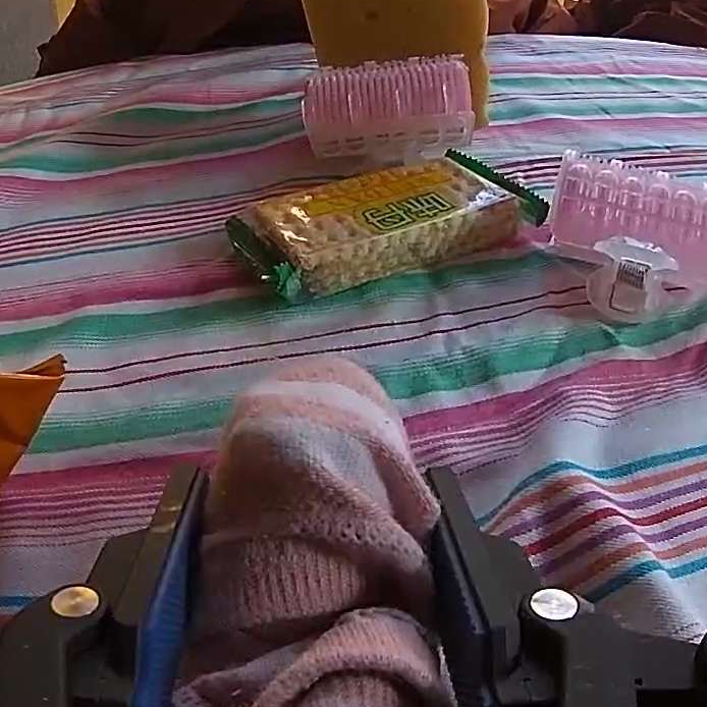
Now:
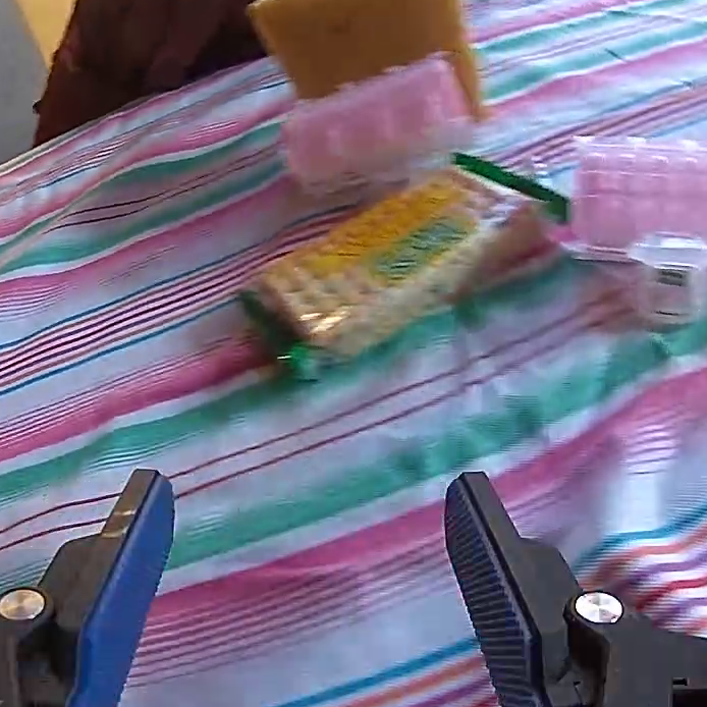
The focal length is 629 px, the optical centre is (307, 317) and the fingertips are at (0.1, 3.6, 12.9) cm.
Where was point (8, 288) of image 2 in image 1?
out of view
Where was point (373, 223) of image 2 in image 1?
[367, 186]
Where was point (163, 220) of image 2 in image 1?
[161, 156]
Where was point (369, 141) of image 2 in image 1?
[380, 113]
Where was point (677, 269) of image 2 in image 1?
[638, 268]
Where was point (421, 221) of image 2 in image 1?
[412, 192]
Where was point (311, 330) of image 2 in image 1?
[296, 255]
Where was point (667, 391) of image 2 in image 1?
[613, 369]
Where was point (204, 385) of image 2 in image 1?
[182, 293]
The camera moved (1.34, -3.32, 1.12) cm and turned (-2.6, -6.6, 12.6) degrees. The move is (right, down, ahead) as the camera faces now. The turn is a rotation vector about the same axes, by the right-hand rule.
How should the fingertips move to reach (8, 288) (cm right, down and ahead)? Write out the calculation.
In image 1: out of view, so can't triangulate
Estimated depth: about 27.9 cm
Right of the camera: about -14.4 cm
Down from the camera: about -1.4 cm
Offset = (right, down, depth) - fingertips = (-14.4, -1.4, 27.9) - (0.1, 3.6, 12.9) = (-14.5, -5.0, 15.0) cm
Between the fingers? no
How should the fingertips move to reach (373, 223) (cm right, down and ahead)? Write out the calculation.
In image 1: (367, 186)
Lens distortion: small
Without the rotation = (367, 186) rotated by (2.6, 6.6, -12.6) degrees = (407, 136)
Disparity in y = 136 - 223 = -87 px
Pixels from centre = 136 - 317 = -181 px
Depth = (focal length * move down - pixels from centre * move ahead) / disparity = (629 * (-3.32) - (-181) * 1.12) / (-87) = (-2088.28 - (-202.72)) / (-87) = -1885.56 / (-87) = 21.7 cm
Right of the camera = (x - centre x) * depth / focal length = (373 - 307) * 21.7 / 629 = 2.3 cm
Down from the camera = (y - centre y) * depth / focal length = (223 - 317) * 21.7 / 629 = -3.2 cm
Offset = (right, down, depth) - fingertips = (2.3, -3.2, 21.7) - (0.1, 3.6, 12.9) = (2.2, -6.8, 8.8) cm
Between the fingers? no
